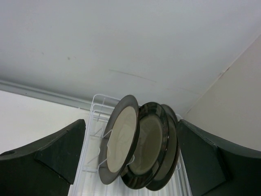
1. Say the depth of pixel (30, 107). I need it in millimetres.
~492 mm
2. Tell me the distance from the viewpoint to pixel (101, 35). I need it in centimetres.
~44.6 cm
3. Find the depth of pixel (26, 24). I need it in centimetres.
~42.1 cm
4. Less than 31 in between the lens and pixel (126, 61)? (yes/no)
yes
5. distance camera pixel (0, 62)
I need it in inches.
~19.6 in
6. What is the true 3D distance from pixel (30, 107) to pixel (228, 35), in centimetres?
~62.4 cm
